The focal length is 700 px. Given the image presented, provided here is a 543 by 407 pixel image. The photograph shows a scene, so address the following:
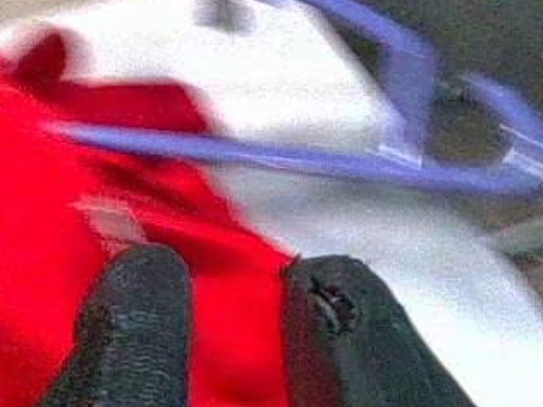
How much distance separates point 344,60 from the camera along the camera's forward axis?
0.40 meters

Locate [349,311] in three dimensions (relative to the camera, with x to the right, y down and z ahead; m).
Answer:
(0.008, 0.012, 0.076)

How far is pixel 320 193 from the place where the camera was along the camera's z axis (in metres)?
0.32

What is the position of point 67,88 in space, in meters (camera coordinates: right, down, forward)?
(-0.112, -0.063, 0.374)

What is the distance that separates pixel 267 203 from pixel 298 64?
11.7 cm

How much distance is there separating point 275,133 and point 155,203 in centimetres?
10.8

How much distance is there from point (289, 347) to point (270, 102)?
0.970ft

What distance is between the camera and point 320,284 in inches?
3.21

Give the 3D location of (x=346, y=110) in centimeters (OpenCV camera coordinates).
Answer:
(3.7, -4.7, 36.5)

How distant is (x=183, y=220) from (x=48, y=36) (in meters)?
0.18

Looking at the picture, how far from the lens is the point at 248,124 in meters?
0.36

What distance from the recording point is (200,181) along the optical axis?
30.6cm

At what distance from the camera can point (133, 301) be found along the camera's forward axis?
74mm

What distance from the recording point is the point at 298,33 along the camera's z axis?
422 millimetres

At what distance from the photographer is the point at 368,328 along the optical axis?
0.07 meters

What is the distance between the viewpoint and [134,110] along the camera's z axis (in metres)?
0.36
